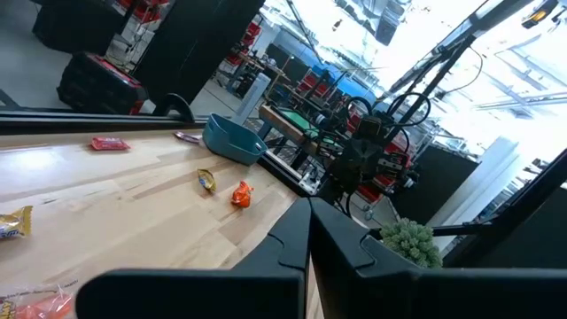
Query: With depth held fixed, what translation aligns the gripper with the yellow candy at x=14, y=221? Tell me briefly.
Result: About 9.5 inches left and 3.0 inches down.
Query: how far the red candy at x=103, y=143 from gripper fingers
Tell me briefly.
Result: approx 16.1 inches
Query: What forward advance puts the fingertips level with the yellow candy at x=14, y=221? Answer in a sentence.
Result: I'd say 4.4 inches.
